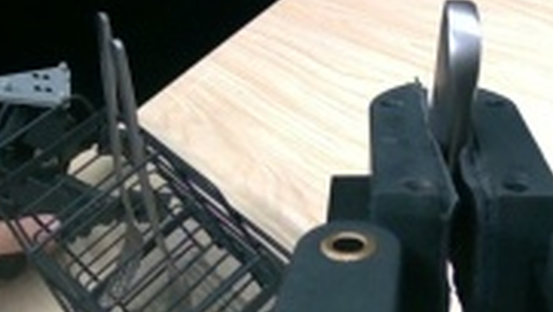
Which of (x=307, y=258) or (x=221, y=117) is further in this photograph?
(x=221, y=117)

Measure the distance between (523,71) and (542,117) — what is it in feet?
0.173

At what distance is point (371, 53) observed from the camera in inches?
22.35

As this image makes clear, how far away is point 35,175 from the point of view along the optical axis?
49.1 cm

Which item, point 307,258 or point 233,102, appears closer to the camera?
point 307,258

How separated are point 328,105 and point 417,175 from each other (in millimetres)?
463

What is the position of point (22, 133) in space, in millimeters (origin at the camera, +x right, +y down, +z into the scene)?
(-169, -17, 478)

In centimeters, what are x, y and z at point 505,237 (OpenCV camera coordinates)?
(2.8, 1.0, 7.8)

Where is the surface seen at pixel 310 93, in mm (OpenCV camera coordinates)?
(29, -54, 565)

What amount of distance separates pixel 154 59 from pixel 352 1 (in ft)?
2.314

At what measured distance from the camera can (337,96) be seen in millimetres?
547

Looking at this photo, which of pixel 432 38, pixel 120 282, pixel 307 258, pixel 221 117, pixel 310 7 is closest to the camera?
pixel 307 258

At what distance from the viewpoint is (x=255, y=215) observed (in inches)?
19.32

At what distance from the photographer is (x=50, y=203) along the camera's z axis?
49.0 centimetres

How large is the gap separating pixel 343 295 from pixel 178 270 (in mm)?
421

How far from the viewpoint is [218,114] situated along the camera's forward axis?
0.599 metres

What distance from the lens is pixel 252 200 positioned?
50.4 cm

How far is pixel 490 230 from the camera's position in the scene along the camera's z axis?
0.078 m

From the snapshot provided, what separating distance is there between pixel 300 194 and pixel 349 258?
0.415m

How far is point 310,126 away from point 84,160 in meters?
0.199

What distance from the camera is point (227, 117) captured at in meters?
0.588

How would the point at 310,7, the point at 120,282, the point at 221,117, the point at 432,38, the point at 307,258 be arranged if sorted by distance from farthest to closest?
the point at 310,7
the point at 221,117
the point at 432,38
the point at 120,282
the point at 307,258
